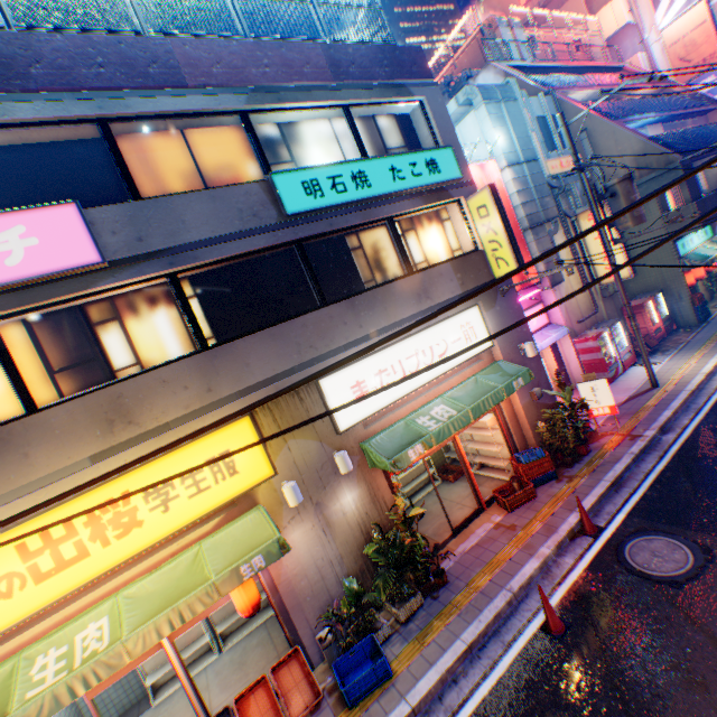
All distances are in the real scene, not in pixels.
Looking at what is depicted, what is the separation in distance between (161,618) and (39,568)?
2.04 meters

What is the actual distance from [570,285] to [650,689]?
14.1 m

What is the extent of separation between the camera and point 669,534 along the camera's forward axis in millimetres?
7219

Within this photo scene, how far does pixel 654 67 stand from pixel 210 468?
42757mm

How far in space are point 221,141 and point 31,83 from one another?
316cm

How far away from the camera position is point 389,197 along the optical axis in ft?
30.4

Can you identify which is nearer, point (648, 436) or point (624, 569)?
point (624, 569)

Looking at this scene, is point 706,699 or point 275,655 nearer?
point 706,699

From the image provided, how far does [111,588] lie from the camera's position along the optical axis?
19.6ft

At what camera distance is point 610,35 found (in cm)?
2916

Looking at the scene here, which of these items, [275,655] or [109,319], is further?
[275,655]

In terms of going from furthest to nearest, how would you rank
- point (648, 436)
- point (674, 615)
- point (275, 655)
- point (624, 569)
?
point (648, 436), point (275, 655), point (624, 569), point (674, 615)

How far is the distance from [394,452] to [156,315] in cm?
568

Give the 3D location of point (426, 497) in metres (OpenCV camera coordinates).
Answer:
(2.24, 4.61, 11.85)

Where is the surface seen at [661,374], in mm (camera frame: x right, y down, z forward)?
(11405, 611, 13492)

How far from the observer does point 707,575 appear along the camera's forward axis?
20.3ft

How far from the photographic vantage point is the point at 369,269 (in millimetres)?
9477

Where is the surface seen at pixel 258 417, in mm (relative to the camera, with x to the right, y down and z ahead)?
(-2069, 1214, 7398)

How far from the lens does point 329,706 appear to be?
6430mm

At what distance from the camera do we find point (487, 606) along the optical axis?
7.07 metres

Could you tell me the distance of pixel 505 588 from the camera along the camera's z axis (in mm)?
7297

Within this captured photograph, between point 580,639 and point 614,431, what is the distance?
7.00 metres

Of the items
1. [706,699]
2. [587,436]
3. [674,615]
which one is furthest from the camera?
[587,436]
